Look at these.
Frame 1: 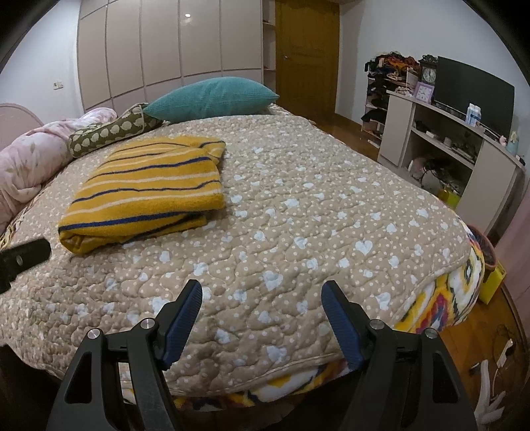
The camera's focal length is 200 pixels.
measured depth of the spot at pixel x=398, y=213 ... 0.195 metres
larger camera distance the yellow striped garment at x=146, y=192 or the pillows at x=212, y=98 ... The pillows
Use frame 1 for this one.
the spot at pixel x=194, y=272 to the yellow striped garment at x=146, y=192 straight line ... 0.100 metres
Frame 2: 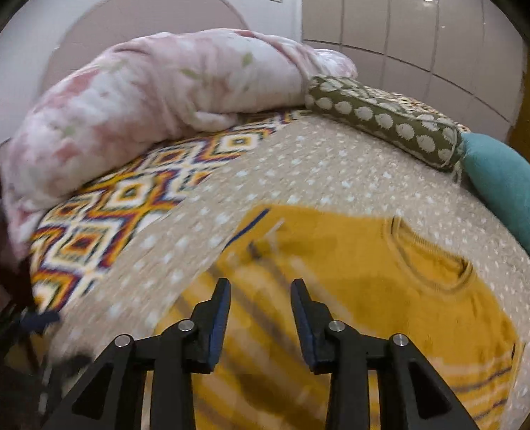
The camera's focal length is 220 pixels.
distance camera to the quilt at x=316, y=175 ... 0.335 metres
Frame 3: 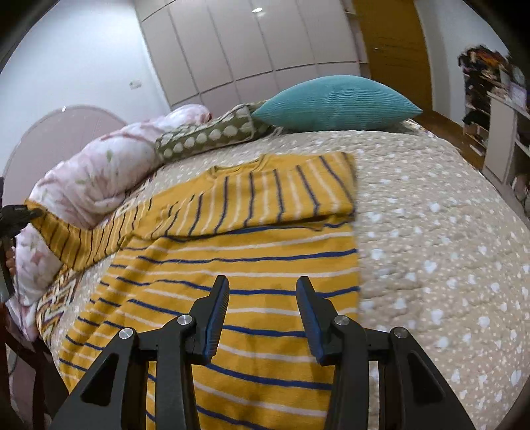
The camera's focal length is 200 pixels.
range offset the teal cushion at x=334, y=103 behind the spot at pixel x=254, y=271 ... 0.187 metres
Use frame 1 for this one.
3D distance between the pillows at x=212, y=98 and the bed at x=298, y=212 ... 0.510 metres
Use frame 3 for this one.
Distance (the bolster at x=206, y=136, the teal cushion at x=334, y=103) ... 0.386 metres
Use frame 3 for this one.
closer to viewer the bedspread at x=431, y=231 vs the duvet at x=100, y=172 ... The bedspread
